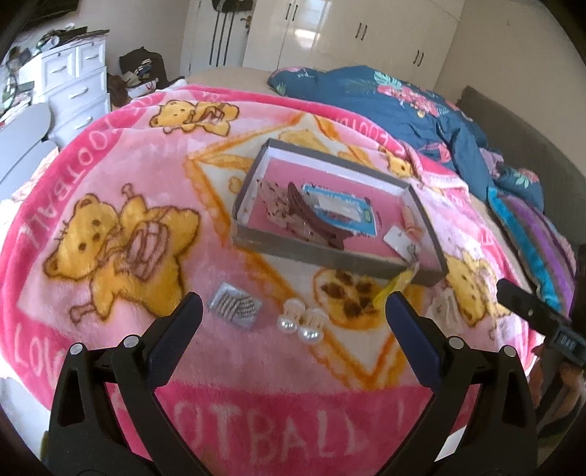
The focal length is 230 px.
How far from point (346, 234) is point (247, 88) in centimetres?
87.5

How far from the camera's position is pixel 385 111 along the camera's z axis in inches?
22.01

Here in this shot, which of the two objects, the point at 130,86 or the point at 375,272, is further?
the point at 130,86

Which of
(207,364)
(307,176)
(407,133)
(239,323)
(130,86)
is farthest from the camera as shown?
(130,86)

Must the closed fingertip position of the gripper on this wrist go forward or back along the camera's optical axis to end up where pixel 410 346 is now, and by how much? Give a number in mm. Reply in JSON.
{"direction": "back", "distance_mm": 53}

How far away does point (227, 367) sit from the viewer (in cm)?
16.2

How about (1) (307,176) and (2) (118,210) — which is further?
(1) (307,176)

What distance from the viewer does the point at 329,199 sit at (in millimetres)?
322

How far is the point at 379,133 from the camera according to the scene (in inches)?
21.77

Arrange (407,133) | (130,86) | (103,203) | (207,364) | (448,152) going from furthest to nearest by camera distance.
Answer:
(130,86), (448,152), (407,133), (103,203), (207,364)

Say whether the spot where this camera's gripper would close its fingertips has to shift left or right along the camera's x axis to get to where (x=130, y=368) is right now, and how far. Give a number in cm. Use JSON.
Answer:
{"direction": "left", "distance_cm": 5.1}

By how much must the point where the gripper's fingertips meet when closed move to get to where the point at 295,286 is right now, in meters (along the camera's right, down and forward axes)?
(0.003, 0.023, 0.109)

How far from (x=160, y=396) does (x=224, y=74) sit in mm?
1354

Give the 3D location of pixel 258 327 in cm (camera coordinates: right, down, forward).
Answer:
(-3.2, 8.8, 19.7)

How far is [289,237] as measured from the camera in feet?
0.78

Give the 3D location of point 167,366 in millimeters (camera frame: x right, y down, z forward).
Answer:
(-47, 50, 64)

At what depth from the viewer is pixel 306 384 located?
0.17 meters

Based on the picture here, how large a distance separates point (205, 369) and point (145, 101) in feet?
1.86

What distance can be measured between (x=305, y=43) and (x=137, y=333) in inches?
109.36

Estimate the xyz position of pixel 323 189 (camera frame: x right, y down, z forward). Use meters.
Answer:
(0.052, -0.074, 0.376)

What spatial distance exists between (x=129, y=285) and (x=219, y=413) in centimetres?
14.4

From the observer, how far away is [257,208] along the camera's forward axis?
1.007 feet

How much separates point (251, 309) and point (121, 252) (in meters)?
0.16

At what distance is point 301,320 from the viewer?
0.19 m

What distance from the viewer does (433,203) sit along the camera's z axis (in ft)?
1.49

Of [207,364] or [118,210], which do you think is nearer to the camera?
[207,364]

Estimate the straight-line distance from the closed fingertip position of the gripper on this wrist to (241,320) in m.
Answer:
0.08
